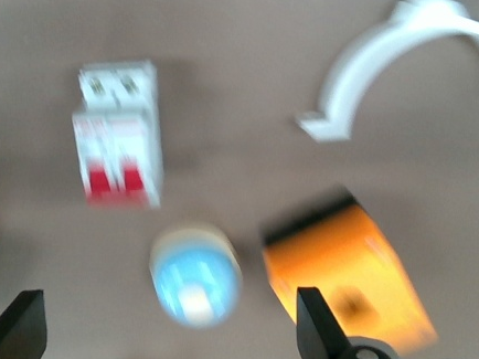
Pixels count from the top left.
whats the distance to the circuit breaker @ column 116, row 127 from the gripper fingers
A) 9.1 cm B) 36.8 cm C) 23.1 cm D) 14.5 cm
A
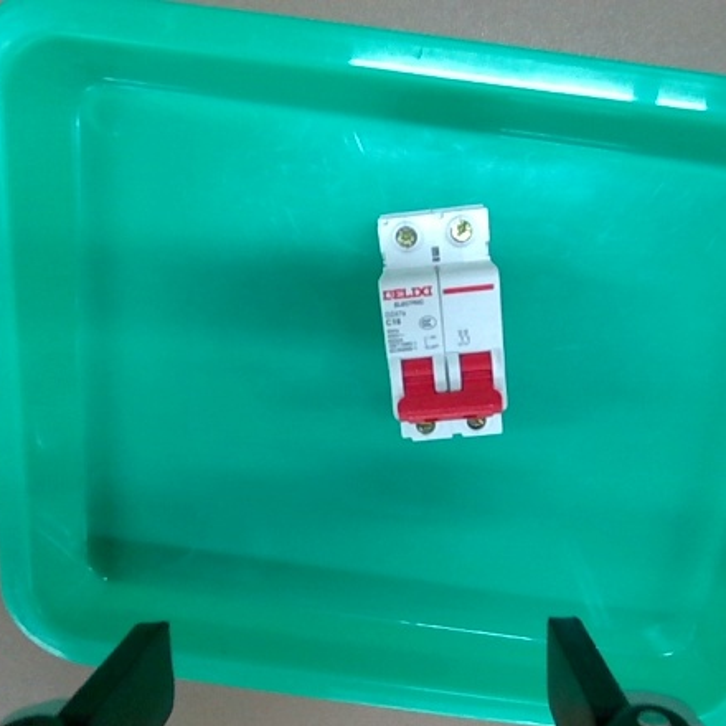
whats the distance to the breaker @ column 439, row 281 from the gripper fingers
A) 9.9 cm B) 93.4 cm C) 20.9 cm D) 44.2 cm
A
